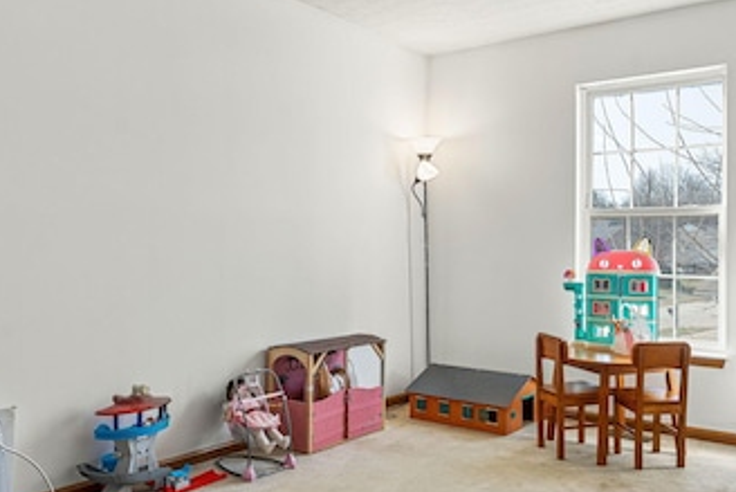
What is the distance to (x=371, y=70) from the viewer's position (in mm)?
5345

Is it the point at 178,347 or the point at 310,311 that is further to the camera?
the point at 310,311

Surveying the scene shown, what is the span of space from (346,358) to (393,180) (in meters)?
1.54

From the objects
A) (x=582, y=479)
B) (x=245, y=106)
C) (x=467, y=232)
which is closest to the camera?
(x=582, y=479)

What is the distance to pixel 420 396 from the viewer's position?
5.06 metres

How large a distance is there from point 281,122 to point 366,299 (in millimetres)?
1474

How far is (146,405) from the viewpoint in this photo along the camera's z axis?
367 centimetres

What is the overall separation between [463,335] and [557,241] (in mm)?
1115

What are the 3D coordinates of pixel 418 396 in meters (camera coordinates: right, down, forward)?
(0.38, 1.08, 5.08)

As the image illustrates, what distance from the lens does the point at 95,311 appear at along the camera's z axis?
3.74m

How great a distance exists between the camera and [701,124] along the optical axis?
4544 millimetres

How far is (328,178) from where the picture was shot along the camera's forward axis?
4997 millimetres

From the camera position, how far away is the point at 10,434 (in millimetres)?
3343

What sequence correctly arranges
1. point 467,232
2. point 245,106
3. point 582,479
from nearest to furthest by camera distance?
point 582,479, point 245,106, point 467,232

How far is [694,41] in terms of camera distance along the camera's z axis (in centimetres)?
446

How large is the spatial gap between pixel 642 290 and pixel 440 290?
1.79 m

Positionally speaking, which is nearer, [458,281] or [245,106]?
[245,106]

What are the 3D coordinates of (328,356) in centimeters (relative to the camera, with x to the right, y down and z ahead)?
(-24, 71, 465)

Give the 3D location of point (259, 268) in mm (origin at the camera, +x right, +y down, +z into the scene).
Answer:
(-669, 140, 4542)

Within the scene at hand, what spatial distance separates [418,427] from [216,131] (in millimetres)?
2379

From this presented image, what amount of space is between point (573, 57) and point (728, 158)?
1.34m

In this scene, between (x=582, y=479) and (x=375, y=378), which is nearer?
(x=582, y=479)

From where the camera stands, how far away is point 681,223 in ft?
15.3
